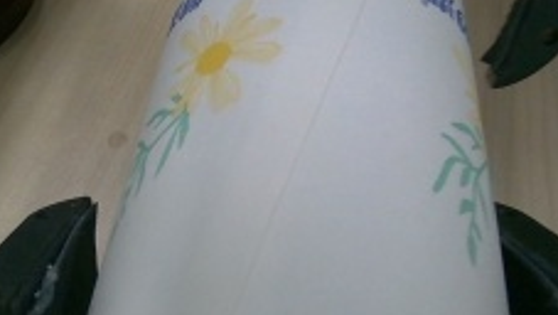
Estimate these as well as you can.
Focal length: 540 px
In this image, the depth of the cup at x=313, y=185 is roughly 57 millimetres.
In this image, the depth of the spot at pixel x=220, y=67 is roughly 67 millimetres.
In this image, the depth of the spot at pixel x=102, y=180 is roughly 160 millimetres.
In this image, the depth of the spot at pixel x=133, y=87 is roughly 182 millimetres.
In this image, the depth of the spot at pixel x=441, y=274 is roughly 56 millimetres.
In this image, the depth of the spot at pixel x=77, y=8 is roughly 198 millimetres.
